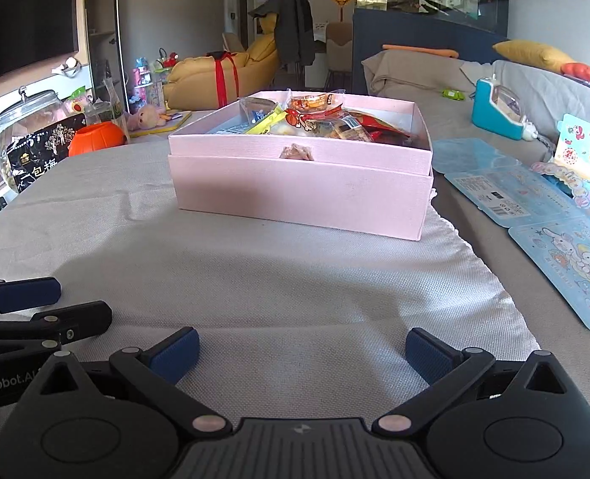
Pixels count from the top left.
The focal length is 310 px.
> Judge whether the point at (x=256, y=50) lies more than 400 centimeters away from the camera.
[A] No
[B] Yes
[A]
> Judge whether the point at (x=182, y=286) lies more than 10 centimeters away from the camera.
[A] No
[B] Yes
[B]
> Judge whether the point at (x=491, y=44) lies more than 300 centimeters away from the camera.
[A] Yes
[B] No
[B]
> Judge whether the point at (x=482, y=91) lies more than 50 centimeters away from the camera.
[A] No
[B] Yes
[B]
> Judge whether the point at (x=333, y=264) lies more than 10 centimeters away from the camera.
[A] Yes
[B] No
[A]
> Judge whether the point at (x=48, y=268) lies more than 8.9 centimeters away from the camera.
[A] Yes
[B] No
[A]
